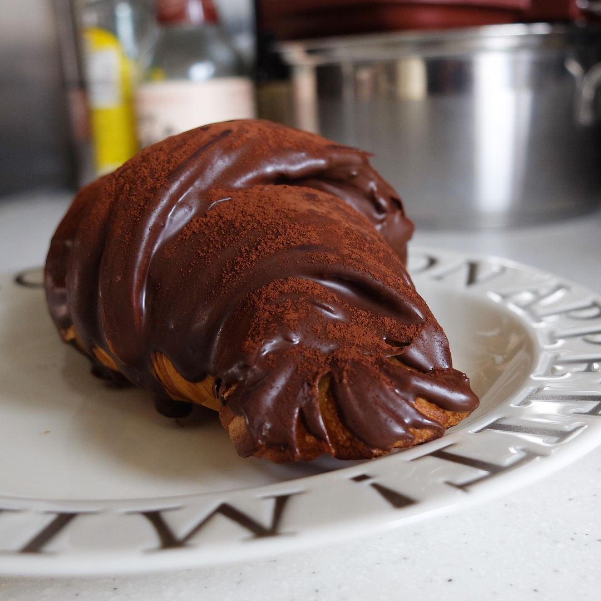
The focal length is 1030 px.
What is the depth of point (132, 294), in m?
0.290
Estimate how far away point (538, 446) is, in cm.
25.8
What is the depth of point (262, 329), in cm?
27.4
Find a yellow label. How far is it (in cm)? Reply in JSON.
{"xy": [110, 99], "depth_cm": 59.0}
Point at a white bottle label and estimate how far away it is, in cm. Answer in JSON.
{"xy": [190, 106], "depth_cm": 54.7}
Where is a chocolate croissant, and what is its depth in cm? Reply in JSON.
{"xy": [259, 294], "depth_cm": 28.0}
